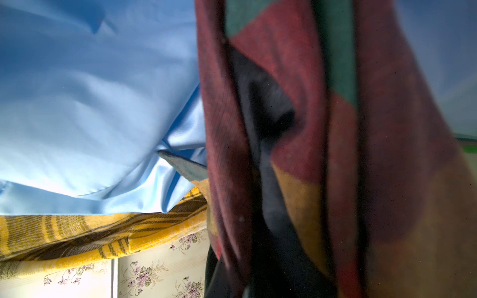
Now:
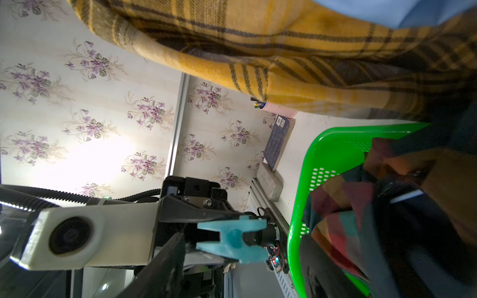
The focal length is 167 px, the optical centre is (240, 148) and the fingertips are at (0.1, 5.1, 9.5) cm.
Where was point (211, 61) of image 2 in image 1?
[84, 253]
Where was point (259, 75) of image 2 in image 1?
[122, 245]
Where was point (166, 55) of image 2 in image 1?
[46, 268]
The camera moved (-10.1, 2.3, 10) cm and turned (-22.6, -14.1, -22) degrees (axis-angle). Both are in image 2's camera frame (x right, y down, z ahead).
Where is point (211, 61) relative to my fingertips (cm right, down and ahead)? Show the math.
Match in image 1: (84, 253)
Lens distortion: small, but non-square pixels can throw off triangulation
Estimated depth ≈ 11.4 cm
Right of the camera ≈ -1.9 cm
Down from the camera ≈ -5.5 cm
Offset = (right, down, depth) - fingertips = (-1.9, -5.5, 11.4) - (0.1, 5.1, 9.5) = (-2.0, -10.6, 1.9) cm
Between the fingers? no
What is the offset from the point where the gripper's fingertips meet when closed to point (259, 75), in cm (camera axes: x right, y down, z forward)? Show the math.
Match in image 1: (122, 245)
Lens distortion: small
Corrected for the turn = (122, 245) rotated by (22.6, 14.1, 22) degrees = (171, 132)
Disparity in x = 171 - 259 = -88 px
Pixels from centre = 171 - 240 = -69 px
Depth = (focal length * move right - pixels from centre * move ahead) / disparity = (167 * (-10.1) - (-69) * 10) / (-88) = (-1686.7 - (-690)) / (-88) = -996.7 / (-88) = 11.3 cm
Right of the camera ≈ 1.3 cm
Down from the camera ≈ -4.6 cm
Offset = (right, down, depth) - fingertips = (1.3, -4.6, 11.3) - (0.1, 5.1, 9.5) = (1.2, -9.7, 1.8) cm
Between the fingers? no
